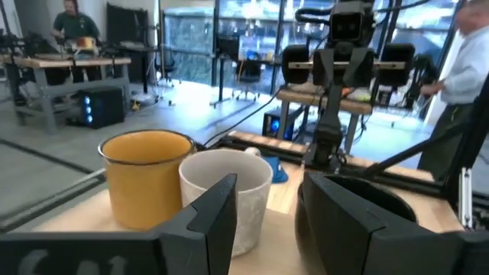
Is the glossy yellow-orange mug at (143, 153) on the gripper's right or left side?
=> left
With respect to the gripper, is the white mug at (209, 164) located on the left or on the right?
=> Looks like left.
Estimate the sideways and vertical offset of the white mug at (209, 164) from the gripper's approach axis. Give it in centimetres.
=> The gripper should go 5.8 cm left and 8.2 cm down.
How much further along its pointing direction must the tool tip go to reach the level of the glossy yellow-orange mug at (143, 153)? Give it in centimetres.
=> Around 22.2 cm to go.
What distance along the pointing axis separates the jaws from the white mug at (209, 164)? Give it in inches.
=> 7.5 in.
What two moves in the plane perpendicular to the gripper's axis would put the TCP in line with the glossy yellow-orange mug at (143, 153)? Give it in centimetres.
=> You'd move 15.6 cm left and 8.1 cm down.
